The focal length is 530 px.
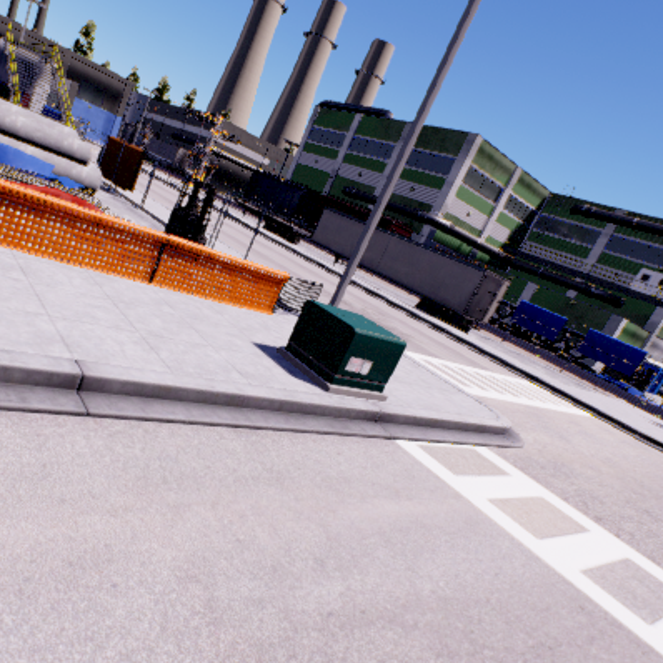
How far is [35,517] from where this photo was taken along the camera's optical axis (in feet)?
11.3

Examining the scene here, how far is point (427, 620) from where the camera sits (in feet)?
14.9

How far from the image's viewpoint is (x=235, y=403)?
22.2 ft

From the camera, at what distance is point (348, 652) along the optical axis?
375cm

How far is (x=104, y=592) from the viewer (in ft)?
10.4

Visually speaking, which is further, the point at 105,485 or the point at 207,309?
the point at 207,309

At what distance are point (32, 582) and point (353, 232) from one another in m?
37.2

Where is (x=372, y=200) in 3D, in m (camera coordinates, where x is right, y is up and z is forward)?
(3.83, 13.46, 57.49)

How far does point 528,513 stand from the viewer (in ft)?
27.0

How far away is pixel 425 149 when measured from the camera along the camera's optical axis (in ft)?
184

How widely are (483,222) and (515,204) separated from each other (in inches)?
194

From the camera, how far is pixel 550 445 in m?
13.6

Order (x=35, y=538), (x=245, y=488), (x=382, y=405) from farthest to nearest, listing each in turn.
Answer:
(x=382, y=405)
(x=245, y=488)
(x=35, y=538)

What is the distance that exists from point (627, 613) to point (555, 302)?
4980 centimetres

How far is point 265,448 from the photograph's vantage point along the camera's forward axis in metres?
6.21

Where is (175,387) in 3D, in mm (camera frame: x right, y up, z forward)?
(-1847, -664, 6042)

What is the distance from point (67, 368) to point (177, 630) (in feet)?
9.92

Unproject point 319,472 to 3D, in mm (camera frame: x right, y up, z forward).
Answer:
(-177, -1680, 6281)

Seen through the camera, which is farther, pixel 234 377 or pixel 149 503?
pixel 234 377

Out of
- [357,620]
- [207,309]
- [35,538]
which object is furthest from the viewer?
[207,309]

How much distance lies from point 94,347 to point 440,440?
6.16 m

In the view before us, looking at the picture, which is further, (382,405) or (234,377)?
(382,405)

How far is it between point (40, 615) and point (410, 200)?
5613cm
